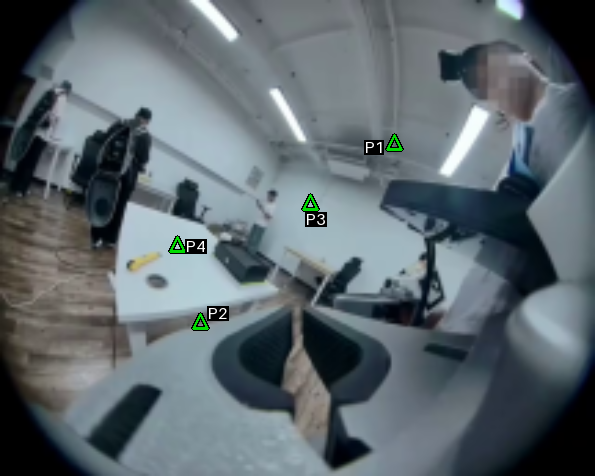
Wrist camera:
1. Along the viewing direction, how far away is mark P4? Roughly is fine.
Roughly 0.5 m from the viewpoint.
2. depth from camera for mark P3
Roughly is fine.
Close to 3.6 m.
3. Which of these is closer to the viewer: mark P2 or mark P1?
Mark P2, it seems.
